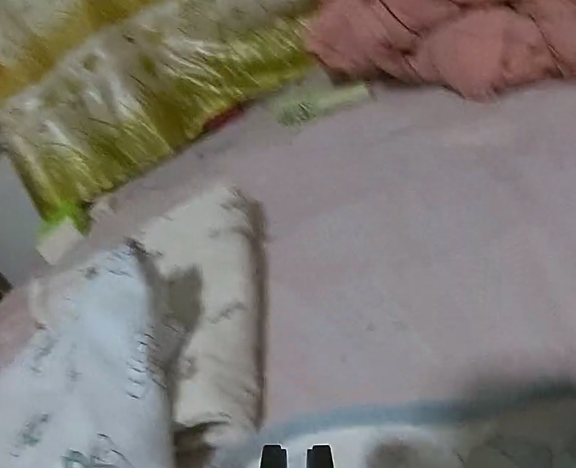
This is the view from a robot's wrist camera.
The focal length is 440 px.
Q: Where along the depth axis is the point at (x=170, y=167), counting from the camera?
A) 0.526 meters
B) 0.199 meters
C) 0.855 meters
D) 0.323 meters
A: C
Q: What distance separates the point at (x=263, y=0) from the camera?
A) 1.507 meters
B) 0.791 meters
A: B
Q: How far does the camera sit from the point at (x=120, y=249)?
A) 0.044 meters
B) 0.152 meters
C) 0.082 meters
D) 0.282 meters
A: D
Q: Of the point at (x=72, y=256) and the point at (x=273, y=412), which sits deeper in the scene?
A) the point at (x=72, y=256)
B) the point at (x=273, y=412)
A: A
Q: Between the point at (x=263, y=0) and the point at (x=316, y=396), how far is it?
A) 2.949 meters
B) 0.797 meters
C) 1.533 meters
A: B
